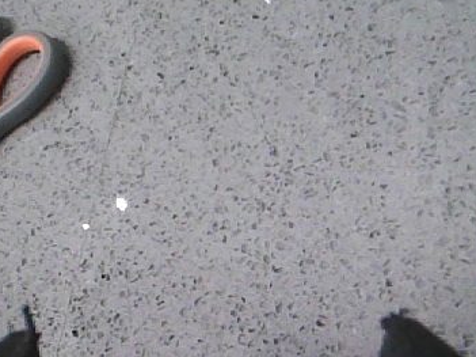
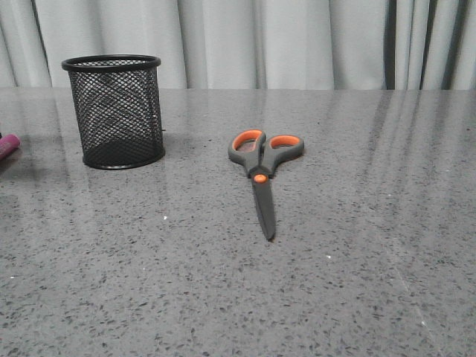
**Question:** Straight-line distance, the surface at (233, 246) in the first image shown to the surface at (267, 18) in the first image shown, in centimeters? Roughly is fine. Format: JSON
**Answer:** {"answer_cm": 11}

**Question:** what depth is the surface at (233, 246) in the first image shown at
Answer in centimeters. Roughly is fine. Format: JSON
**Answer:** {"answer_cm": 25}

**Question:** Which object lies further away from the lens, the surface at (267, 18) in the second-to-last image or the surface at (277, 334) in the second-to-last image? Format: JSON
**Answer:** {"answer": "surface at (267, 18) in the second-to-last image"}

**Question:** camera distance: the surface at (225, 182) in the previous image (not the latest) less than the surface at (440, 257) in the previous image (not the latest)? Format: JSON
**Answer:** {"answer": false}

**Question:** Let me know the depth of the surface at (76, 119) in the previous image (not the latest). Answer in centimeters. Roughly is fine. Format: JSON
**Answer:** {"answer_cm": 30}

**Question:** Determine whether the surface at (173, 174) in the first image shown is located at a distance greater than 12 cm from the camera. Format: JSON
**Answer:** {"answer": true}

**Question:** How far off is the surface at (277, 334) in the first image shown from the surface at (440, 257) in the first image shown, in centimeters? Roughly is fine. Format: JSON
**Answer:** {"answer_cm": 6}

